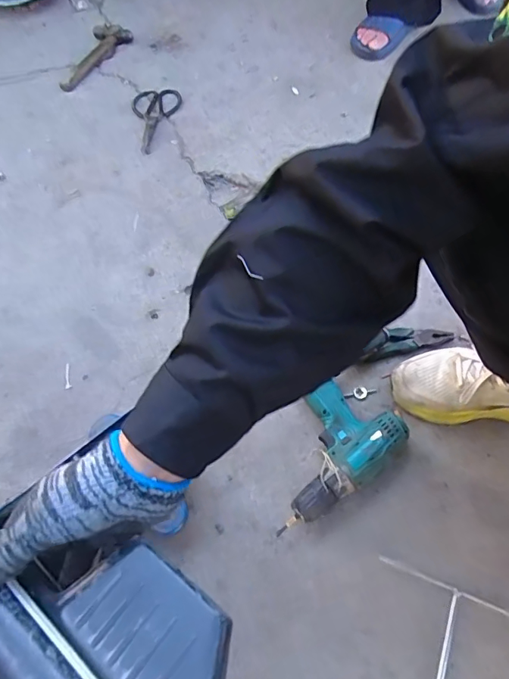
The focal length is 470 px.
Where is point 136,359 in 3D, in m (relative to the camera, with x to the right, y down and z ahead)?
(-0.183, 0.030, 0.750)

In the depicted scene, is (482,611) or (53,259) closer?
(482,611)

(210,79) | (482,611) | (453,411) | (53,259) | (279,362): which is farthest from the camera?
(210,79)

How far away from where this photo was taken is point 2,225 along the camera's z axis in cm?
89.5

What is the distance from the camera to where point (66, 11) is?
1250mm

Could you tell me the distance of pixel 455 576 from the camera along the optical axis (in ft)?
1.889

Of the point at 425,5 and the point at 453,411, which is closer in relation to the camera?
the point at 453,411

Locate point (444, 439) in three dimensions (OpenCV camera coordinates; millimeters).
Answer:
(272, 143, 670)

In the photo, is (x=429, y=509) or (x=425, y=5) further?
(x=425, y=5)

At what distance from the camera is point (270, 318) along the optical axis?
31.3 cm

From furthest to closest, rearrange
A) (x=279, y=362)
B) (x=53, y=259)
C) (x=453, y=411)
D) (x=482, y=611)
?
(x=53, y=259)
(x=453, y=411)
(x=482, y=611)
(x=279, y=362)

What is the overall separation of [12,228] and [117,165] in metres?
0.237

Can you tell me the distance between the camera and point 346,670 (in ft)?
1.775

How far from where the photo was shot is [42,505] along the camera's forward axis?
30.8 cm

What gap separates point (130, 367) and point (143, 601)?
465mm

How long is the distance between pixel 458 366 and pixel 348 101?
717 millimetres

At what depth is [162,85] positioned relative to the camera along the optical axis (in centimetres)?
111.5

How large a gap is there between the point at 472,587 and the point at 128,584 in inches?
17.65

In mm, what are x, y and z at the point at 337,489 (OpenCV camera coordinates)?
(105, 189, 599)

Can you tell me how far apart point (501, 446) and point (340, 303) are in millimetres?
460

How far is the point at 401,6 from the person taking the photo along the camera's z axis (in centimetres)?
111.2

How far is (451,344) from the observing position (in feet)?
2.418

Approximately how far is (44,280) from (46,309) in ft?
0.216
